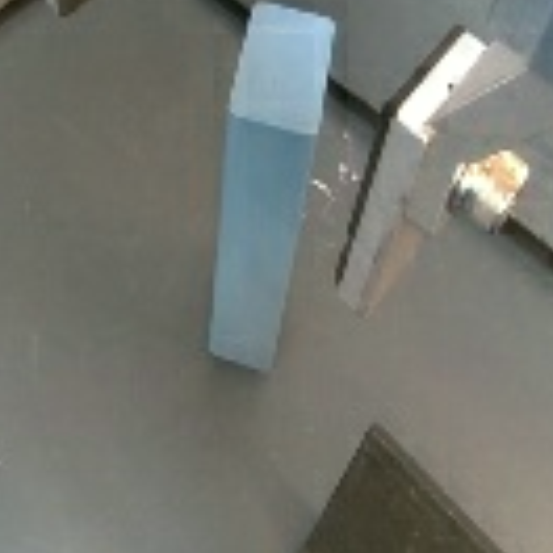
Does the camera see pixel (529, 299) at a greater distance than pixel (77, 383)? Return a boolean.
True
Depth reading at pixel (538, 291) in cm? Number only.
30.1
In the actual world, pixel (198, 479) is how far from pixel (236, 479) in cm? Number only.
1.4
